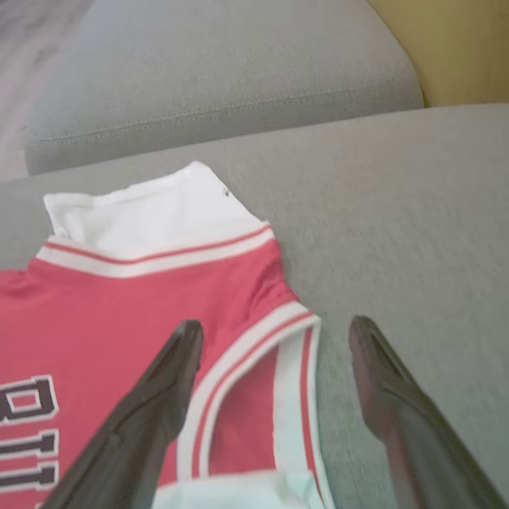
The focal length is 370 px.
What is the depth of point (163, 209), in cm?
27.6
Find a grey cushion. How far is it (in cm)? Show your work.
Pixel: (181, 73)
Edges: (43, 90), (388, 31)
Span in the image = √((388 - 43)² + (90 - 31)²) = 350 px
True span ≈ 49.6 cm
Depth = focal length × true span / span in the image = 370 × 49.6 / 350 = 52.4 cm
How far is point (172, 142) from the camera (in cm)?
46.9
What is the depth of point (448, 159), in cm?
29.3
